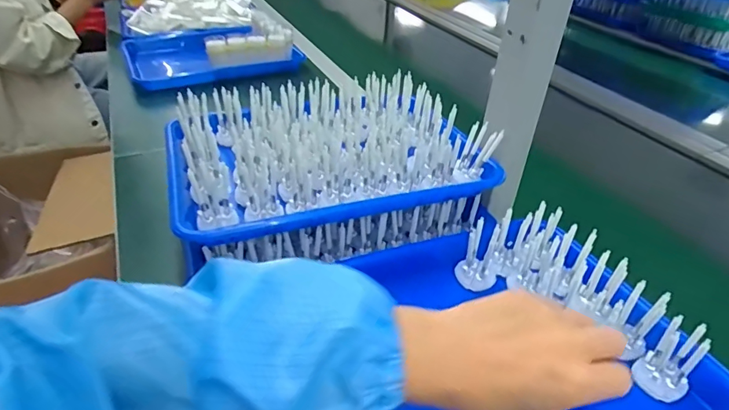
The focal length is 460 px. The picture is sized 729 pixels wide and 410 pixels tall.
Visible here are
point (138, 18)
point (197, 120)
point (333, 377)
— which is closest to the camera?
point (333, 377)

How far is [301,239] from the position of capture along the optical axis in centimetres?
45.4

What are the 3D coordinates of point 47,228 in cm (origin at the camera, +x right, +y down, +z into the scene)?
(-62.4, 4.7, 90.4)

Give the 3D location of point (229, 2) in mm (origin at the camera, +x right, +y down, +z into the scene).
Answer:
(-322, -483, 1097)

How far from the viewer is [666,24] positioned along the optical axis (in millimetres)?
1183

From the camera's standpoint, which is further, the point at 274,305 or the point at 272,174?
the point at 272,174

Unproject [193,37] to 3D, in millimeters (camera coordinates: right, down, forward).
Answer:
(-359, -351, 966)

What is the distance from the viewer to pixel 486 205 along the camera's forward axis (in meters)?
0.533

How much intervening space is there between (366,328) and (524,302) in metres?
0.110

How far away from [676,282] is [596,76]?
63.1 cm

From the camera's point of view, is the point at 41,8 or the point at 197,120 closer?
the point at 197,120

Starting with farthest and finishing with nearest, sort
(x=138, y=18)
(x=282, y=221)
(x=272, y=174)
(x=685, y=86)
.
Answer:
(x=685, y=86)
(x=138, y=18)
(x=272, y=174)
(x=282, y=221)

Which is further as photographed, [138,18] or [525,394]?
[138,18]

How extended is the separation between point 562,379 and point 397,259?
0.654ft

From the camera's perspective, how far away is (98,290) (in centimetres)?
24.0

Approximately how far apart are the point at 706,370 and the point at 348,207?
1.019 feet

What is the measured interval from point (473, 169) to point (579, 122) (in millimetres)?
837

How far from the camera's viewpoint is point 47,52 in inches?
38.59

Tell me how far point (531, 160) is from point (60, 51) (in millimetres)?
1161

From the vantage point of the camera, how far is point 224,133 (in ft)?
1.821

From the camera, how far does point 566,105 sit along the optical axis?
46.40 inches

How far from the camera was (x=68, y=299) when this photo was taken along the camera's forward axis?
23.3 centimetres

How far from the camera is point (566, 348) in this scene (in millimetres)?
269
